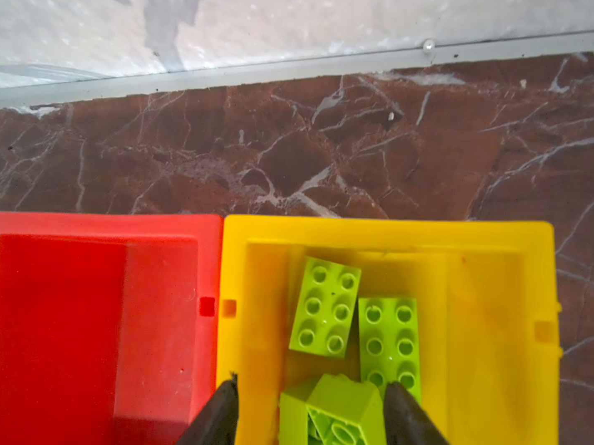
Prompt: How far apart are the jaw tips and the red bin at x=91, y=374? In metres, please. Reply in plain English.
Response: Measured at the fingertips, my distance to the red bin at x=91, y=374 is 0.165 metres.

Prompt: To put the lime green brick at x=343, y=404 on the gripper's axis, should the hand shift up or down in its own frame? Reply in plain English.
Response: In the end effector's frame, pointing straight at the lime green brick at x=343, y=404 requires the gripper to move down.

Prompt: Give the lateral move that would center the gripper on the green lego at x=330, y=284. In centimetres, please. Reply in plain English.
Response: Compared with the fingertips, the green lego at x=330, y=284 sits off to the side by 1.0 centimetres right.

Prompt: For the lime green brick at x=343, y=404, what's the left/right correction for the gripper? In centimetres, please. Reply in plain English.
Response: Laterally, the lime green brick at x=343, y=404 lies away from the gripper tips by 1.7 centimetres right.

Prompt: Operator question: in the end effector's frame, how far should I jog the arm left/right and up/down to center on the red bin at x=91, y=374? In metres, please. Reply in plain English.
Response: Aligning the claw with the red bin at x=91, y=374 in the end effector's frame takes 0.139 metres left and 0.067 metres down.

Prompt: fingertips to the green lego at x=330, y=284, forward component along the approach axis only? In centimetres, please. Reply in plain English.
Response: Moving straight along its axis, the tool tip reaches the level of the green lego at x=330, y=284 after 5.3 centimetres.

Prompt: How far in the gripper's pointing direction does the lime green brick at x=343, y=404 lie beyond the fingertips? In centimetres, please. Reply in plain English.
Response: In the pointing direction, the distance still to close between the jaws and the lime green brick at x=343, y=404 is 2.3 centimetres.

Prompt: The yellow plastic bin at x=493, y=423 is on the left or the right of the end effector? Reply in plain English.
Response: To line up with the yellow plastic bin at x=493, y=423, the gripper must shift right.

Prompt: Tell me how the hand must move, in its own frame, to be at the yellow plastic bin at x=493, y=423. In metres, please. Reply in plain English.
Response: The TCP reaches the yellow plastic bin at x=493, y=423 after a tool-frame translation of 0.075 metres right, 0.027 metres down and 0.007 metres forward.

